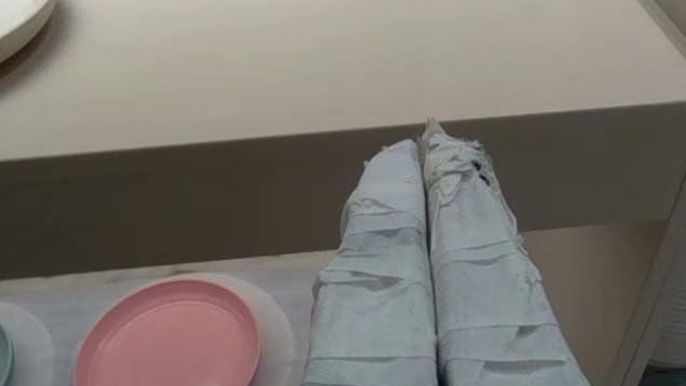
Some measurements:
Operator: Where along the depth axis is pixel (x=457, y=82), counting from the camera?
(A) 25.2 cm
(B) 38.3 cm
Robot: (B) 38.3 cm
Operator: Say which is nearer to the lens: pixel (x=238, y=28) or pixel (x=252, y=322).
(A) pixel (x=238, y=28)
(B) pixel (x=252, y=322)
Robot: (A) pixel (x=238, y=28)
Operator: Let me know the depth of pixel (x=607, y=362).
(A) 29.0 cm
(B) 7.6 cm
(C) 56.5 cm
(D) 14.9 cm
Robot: (C) 56.5 cm
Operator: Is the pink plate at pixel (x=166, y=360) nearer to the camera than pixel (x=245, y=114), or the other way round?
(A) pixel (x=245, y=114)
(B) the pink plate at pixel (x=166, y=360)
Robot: (A) pixel (x=245, y=114)
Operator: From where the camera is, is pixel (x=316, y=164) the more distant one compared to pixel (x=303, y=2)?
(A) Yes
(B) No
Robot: (B) No
